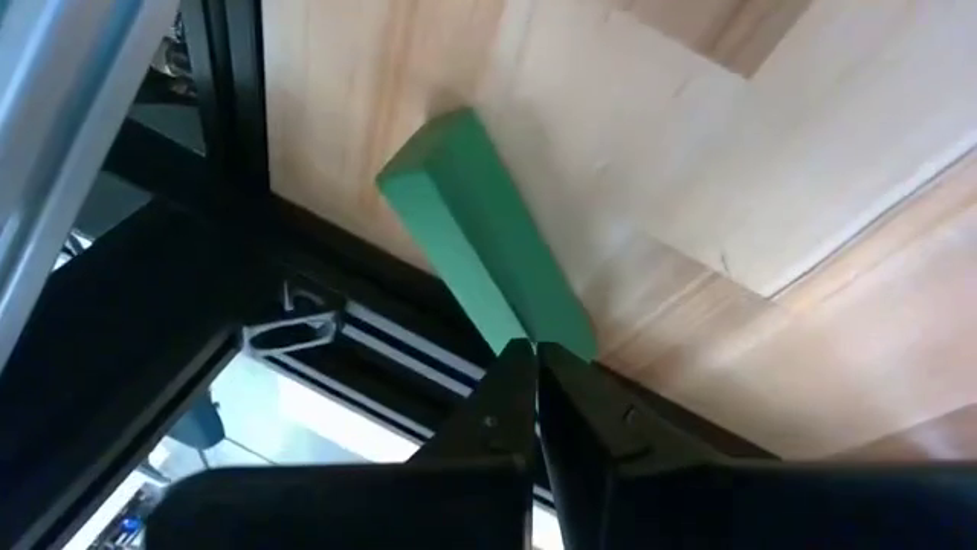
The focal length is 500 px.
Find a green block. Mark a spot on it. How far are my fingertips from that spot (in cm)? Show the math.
Where the fingertips would meet: at (545, 360), depth: about 10.9 cm
Green block: at (446, 182), depth: about 9.6 cm
Ahead = object depth - fingertip depth = 9.6 - 10.9 = -1.3 cm
Right of the fingertips: about -2.0 cm
Down from the fingertips: about -3.6 cm
Distance = sqrt(ahead^2 + right^2 + down^2) = sqrt((-1.3)^2 + (-2.0)^2 + (-3.6)^2) = 4.3 cm
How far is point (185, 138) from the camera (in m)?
0.13
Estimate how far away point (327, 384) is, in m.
0.18
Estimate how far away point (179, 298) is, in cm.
12.9
